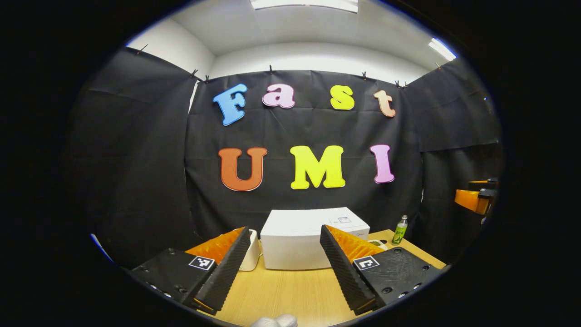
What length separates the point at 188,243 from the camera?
2.195ft

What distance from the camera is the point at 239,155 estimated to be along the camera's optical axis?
838 mm

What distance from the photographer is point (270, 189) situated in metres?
0.83

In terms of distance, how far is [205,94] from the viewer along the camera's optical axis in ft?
2.77

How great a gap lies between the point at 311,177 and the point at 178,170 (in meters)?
0.84

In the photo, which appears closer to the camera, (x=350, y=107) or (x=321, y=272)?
(x=321, y=272)

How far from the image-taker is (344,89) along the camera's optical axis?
89.9 cm

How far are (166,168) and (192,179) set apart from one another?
195mm

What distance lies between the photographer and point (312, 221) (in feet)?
1.68

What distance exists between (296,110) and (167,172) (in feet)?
3.06

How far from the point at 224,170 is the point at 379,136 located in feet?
3.44

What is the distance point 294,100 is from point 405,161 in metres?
0.91

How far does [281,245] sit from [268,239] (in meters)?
0.05

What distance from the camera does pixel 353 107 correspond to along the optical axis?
2.931ft

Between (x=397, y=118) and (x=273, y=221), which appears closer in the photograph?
(x=273, y=221)

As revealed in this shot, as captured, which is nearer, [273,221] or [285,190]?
[273,221]

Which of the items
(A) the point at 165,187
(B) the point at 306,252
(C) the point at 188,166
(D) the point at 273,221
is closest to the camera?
(B) the point at 306,252

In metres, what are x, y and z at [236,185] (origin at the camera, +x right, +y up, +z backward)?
(-0.309, -0.137, -0.812)

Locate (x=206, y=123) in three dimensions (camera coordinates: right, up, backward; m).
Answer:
(-0.553, 0.320, -0.828)

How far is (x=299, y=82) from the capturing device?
2.977 feet

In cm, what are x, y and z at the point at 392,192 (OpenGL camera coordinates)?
(70.4, -21.2, -78.3)

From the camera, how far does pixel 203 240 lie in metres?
0.78

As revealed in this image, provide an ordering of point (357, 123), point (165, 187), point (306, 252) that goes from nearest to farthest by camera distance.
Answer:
point (306, 252) → point (165, 187) → point (357, 123)
